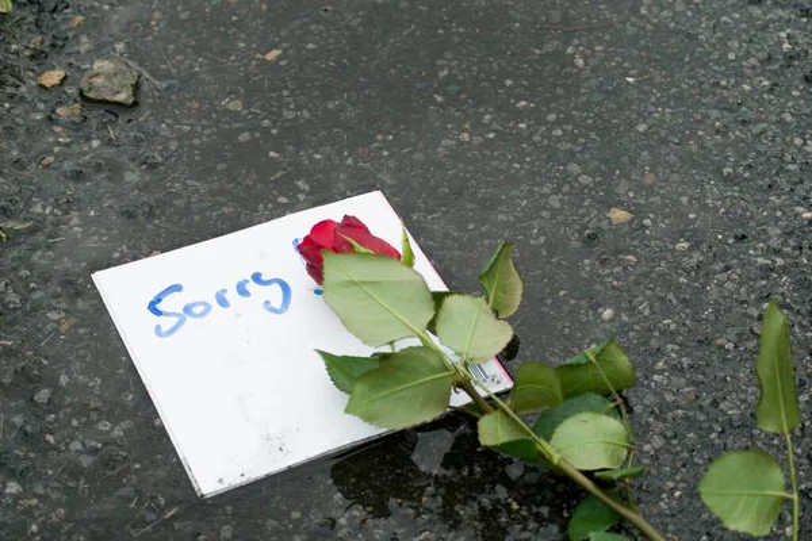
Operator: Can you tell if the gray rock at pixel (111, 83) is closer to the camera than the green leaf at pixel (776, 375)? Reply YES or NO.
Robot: NO
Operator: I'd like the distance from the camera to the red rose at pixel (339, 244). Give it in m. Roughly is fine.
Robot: 0.97 m
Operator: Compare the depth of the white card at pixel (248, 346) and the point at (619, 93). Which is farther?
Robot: the point at (619, 93)
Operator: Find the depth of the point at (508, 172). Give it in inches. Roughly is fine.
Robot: 43 in
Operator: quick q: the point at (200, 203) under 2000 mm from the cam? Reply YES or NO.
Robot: YES
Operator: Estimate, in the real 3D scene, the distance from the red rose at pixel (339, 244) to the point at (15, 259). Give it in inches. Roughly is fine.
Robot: 8 in
